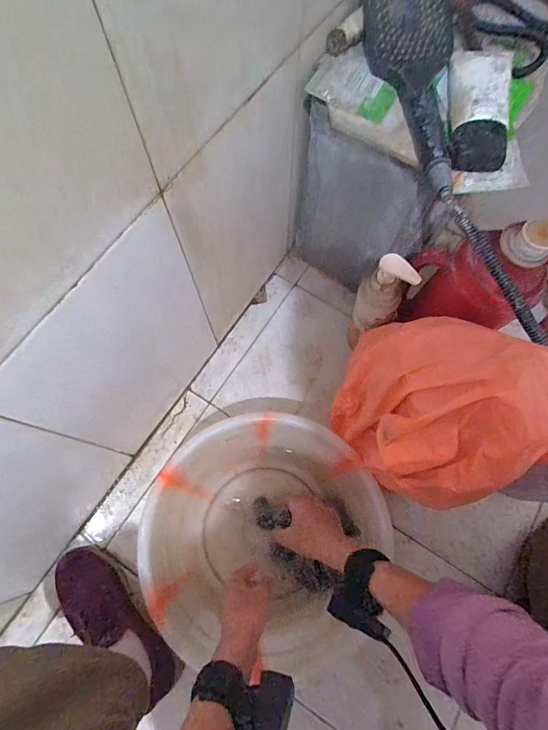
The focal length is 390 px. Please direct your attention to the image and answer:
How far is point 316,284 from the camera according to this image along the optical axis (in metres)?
0.776

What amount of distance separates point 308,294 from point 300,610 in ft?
1.776

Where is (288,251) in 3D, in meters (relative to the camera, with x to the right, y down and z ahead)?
(0.029, -0.229, 0.789)

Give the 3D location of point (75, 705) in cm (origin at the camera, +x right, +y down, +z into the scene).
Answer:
(-19.2, 33.0, 37.9)

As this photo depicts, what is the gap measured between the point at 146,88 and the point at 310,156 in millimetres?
324

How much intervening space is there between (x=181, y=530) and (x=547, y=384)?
534mm

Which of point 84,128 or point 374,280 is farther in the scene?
point 374,280

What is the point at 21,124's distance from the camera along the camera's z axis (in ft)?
0.757

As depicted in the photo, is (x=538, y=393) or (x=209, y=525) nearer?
(x=538, y=393)

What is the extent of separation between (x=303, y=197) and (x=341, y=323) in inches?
9.29

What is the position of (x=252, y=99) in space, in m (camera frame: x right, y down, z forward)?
(-0.023, -0.281, 0.413)

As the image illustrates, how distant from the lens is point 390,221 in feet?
1.869

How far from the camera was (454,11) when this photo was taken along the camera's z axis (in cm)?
46.5

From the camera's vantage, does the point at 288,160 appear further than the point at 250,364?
No

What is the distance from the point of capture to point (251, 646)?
0.404 meters

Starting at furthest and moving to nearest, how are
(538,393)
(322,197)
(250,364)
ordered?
(250,364)
(322,197)
(538,393)

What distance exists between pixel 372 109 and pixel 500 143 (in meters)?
0.149

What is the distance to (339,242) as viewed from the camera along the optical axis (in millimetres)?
682

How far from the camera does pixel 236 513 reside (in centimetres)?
65.3

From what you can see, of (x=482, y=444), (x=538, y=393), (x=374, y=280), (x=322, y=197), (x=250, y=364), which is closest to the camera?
(x=538, y=393)

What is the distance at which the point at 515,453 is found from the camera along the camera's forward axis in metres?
0.368

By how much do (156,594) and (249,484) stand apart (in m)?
0.211

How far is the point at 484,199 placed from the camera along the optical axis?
70.7cm
